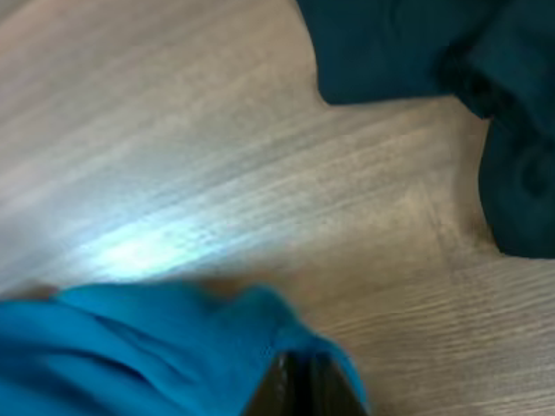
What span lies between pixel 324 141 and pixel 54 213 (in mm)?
239

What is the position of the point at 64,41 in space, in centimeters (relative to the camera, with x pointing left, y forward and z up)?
(18.0, 39.6, 14.2)

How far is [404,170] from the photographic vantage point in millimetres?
268

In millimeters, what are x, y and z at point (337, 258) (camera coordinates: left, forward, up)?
(-38, 282, -31)

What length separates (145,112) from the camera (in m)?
0.354

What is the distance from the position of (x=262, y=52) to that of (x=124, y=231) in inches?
6.67

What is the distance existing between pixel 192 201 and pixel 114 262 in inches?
3.28

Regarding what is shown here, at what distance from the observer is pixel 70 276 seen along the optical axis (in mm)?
374

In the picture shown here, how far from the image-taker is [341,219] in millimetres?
283

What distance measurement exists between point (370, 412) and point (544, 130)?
0.608ft

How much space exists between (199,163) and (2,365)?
214mm

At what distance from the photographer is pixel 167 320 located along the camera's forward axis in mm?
321

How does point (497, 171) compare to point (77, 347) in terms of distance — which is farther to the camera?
point (77, 347)

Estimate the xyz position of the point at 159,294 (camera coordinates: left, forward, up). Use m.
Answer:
(0.083, 0.329, -0.061)

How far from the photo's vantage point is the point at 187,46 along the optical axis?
342 millimetres

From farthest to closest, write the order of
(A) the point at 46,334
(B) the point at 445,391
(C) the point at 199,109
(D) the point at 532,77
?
(A) the point at 46,334
(C) the point at 199,109
(B) the point at 445,391
(D) the point at 532,77

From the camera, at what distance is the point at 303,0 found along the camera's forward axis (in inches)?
11.52

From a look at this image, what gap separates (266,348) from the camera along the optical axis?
11.62 inches

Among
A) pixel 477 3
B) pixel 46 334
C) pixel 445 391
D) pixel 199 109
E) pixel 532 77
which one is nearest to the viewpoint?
pixel 532 77

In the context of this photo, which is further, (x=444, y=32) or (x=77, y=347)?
(x=77, y=347)

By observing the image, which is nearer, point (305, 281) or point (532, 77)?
point (532, 77)

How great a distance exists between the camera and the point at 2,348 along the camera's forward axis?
0.358 meters

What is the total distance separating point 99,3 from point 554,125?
1.168 ft
